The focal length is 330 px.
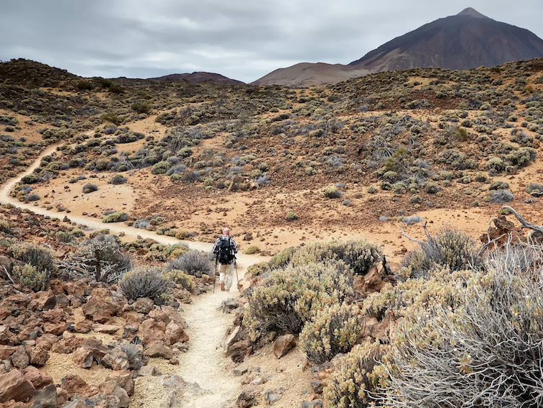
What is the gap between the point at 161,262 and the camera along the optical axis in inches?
423

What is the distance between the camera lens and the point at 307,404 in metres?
2.95

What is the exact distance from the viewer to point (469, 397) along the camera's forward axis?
1.76 meters

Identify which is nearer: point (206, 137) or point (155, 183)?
point (155, 183)

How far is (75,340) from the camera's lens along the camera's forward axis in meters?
4.00

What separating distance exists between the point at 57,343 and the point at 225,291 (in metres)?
4.77

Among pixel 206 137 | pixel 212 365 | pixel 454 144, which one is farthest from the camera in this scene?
pixel 206 137

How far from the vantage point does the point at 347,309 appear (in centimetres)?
356

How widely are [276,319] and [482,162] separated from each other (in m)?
18.3

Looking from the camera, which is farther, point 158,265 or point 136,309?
point 158,265

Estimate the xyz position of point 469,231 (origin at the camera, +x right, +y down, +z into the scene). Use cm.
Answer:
(668, 92, 1122)

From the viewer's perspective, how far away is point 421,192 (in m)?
16.1

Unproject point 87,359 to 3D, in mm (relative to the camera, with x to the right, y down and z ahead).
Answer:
(-1997, 1681, 3684)

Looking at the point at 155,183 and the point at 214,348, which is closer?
the point at 214,348

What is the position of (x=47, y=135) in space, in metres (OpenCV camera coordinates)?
(-21.72, -6.64, 32.79)

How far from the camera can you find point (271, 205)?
16832 mm

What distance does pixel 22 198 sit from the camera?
19.9 m

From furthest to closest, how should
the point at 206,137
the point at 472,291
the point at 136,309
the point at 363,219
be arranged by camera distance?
the point at 206,137 > the point at 363,219 > the point at 136,309 > the point at 472,291

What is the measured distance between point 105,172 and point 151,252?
16918mm

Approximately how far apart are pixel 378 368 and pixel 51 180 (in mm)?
27159

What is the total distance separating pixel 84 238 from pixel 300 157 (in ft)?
46.2

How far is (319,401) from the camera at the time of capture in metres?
2.93

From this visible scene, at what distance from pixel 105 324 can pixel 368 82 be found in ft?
129
